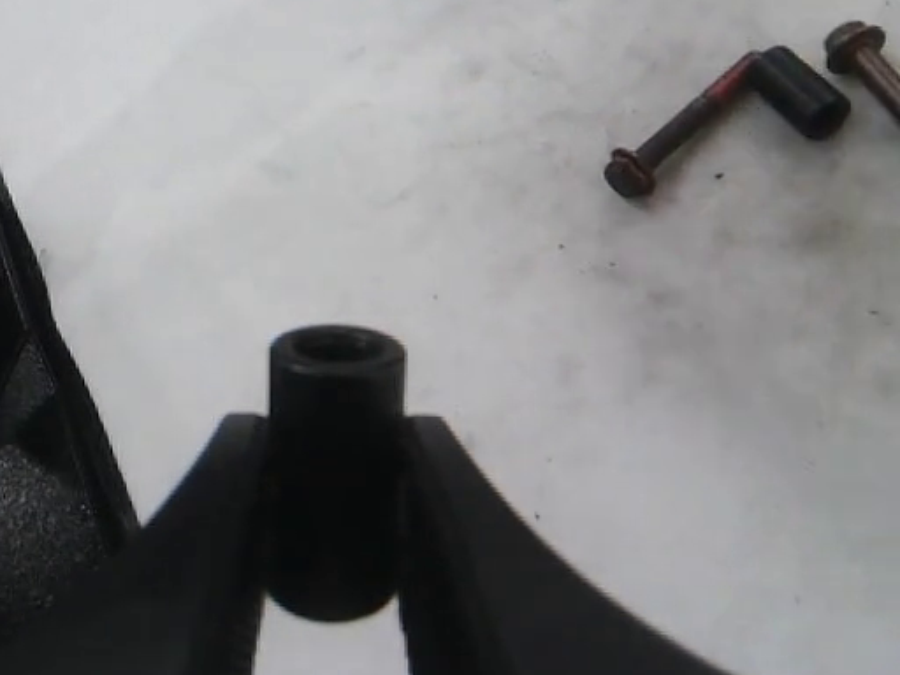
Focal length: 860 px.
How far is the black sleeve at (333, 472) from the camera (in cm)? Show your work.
True span: about 3.7 cm
Edge pixels: (325, 621), (341, 325)
Apparent span = sqrt((341 - 325)^2 + (621 - 325)^2) = 296 px
Distance from the camera = focal length * true span / apparent span = 860 * 3.7 / 296 = 10.8 cm
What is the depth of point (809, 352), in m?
0.271
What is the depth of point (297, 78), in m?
0.468
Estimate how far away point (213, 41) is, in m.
0.526
